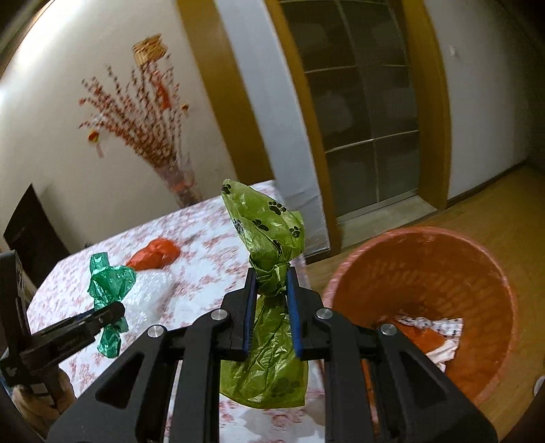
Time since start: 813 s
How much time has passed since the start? 813 s have passed since the start.
Does the orange trash basket near (x=425, y=272) fall at a range of less than 540 millimeters from the camera? Yes or no? yes
Where along the depth axis is the point near (x=155, y=257), counting from the camera? Measure in mm. Number only. 346
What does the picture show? A gripper holds a knotted green bag with black paw prints over a table with a floral cloth, beside a round orange-brown container on the floor.
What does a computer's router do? Forwards data between networks
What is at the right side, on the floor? It is a round, orange-brown open container.
Say how far the point at (x=104, y=268) is from the orange trash basket near (x=425, y=272). Measure in mm. Number only. 466
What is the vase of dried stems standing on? It is on the table with the floral cloth.
